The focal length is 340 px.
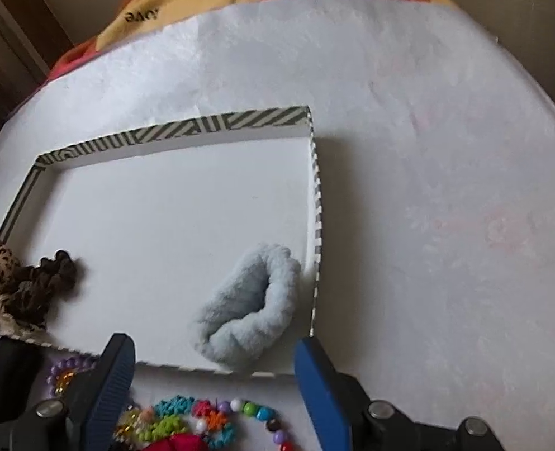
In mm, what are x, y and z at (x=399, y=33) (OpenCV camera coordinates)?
(156, -229, 346)

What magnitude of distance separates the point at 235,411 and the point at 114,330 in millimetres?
117

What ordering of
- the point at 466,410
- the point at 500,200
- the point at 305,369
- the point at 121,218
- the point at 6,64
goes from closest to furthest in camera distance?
the point at 305,369 → the point at 466,410 → the point at 500,200 → the point at 121,218 → the point at 6,64

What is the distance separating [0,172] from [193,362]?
45.6 cm

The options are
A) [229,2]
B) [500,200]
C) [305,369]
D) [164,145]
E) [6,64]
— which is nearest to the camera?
[305,369]

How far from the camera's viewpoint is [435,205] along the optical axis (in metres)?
0.259

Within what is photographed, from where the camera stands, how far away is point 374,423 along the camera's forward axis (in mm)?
72

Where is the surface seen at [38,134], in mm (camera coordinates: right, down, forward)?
(-352, -148, 414)

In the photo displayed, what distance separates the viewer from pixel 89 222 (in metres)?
0.305

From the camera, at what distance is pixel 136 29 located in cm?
42.4

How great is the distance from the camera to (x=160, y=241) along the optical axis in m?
0.277

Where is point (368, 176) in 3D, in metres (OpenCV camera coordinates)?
(0.079, -0.042, 0.284)

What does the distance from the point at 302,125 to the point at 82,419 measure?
0.954 feet

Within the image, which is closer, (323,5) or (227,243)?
(227,243)

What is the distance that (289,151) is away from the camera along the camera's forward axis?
312 millimetres

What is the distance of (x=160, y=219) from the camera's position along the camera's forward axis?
0.954 feet

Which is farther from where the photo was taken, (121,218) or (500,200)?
(121,218)

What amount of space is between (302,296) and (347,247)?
51mm

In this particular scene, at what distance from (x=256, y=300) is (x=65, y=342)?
0.571ft

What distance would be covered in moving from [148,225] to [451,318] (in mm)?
258

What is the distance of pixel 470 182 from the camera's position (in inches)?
10.48

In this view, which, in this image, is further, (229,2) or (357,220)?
(229,2)

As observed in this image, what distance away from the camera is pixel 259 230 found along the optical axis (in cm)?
26.9
